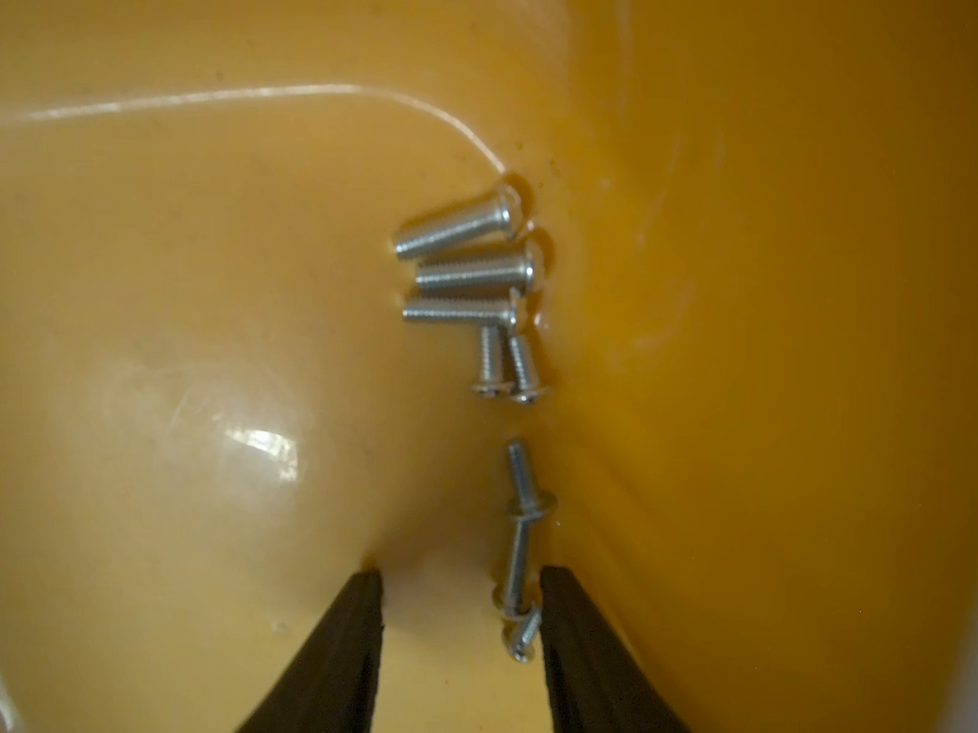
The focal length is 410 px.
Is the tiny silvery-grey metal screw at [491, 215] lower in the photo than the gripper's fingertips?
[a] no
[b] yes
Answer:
a
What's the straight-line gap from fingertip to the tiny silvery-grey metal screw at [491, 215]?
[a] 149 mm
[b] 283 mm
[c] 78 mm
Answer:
c
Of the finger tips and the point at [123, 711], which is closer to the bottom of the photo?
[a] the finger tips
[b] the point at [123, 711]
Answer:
b
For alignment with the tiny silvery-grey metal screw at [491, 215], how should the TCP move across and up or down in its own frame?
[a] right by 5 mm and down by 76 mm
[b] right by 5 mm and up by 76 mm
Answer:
b
